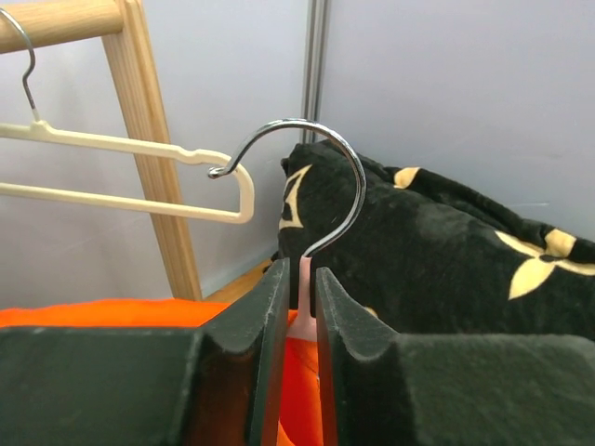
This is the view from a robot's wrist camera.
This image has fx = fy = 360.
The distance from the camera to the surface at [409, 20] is 22in.
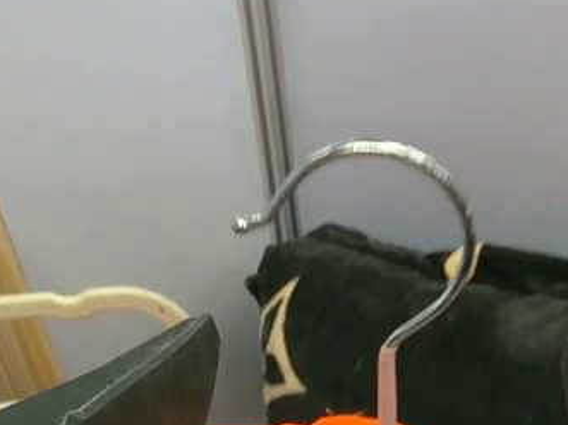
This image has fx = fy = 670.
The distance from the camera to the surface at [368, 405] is 21in.
